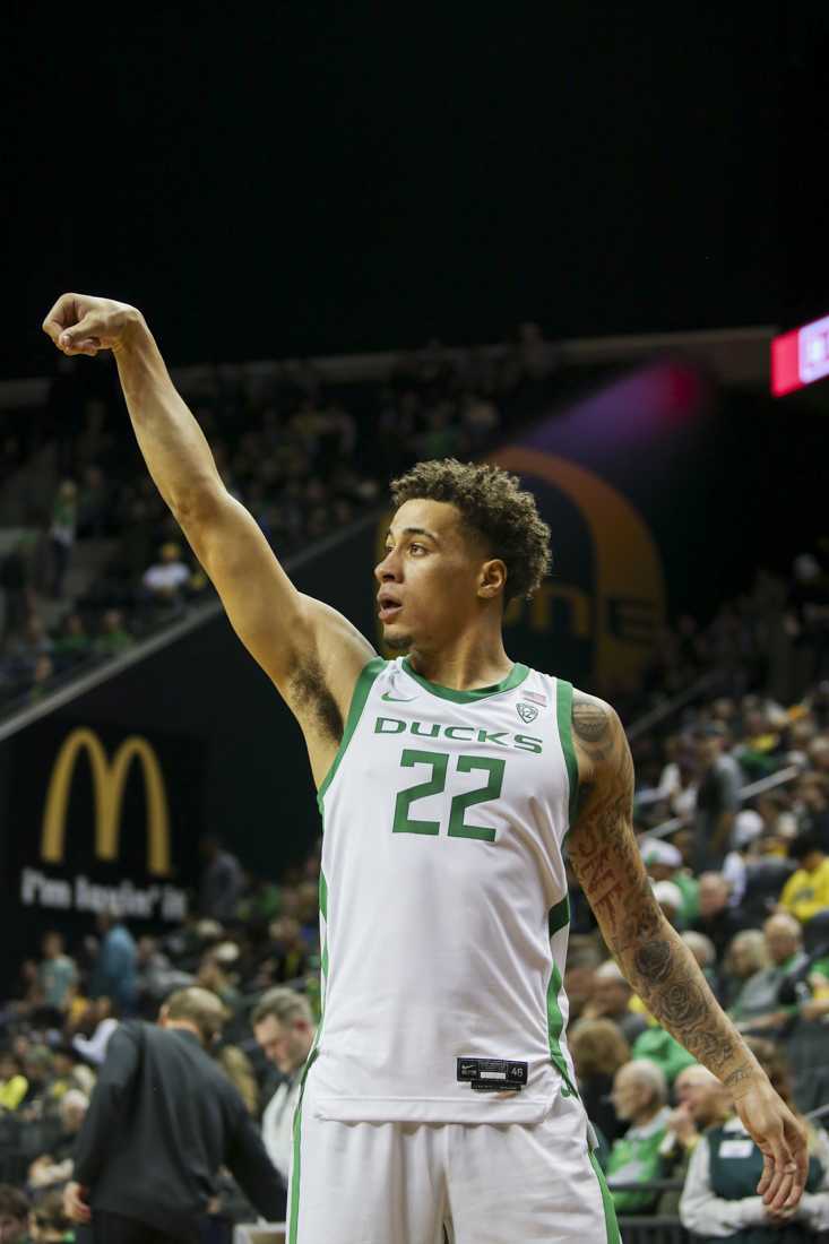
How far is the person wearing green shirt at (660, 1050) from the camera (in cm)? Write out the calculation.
Edge pixels: (639, 1034), (679, 1074)
Physical span: about 25.6 cm
Apparent span = sqrt((679 - 639)^2 + (1074 - 1034)^2) = 57 px
Focal length: about 1940 px
Distance = focal length * physical span / apparent span = 1940 * 25.6 / 57 = 871.3 cm
